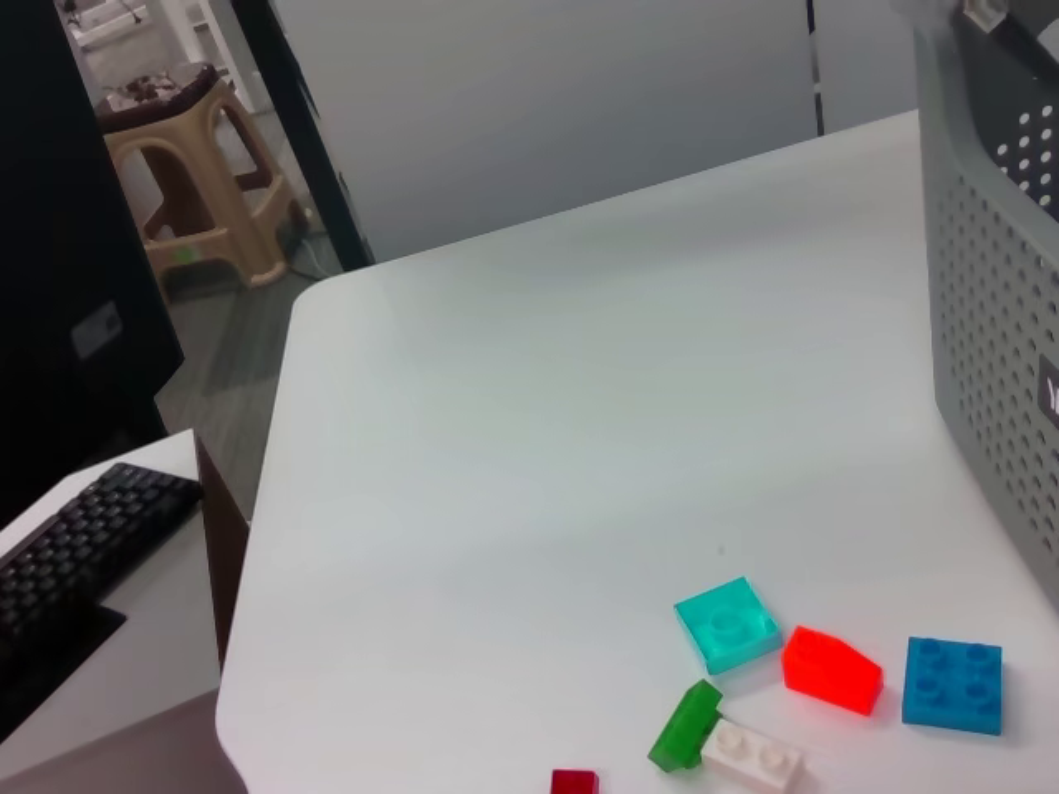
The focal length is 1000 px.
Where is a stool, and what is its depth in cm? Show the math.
Pixel: (191, 124)
Opposite edges: (173, 96), (245, 283)
Size in pixels = sqrt((245 - 173)^2 + (283 - 96)^2) = 200 px
Real size: about 43.5 cm
Distance = focal length * real size / size in pixels = 1000 * 43.5 / 200 = 217.5 cm
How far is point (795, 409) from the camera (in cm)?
49.7
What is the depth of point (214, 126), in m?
2.266
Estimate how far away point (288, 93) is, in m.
1.048
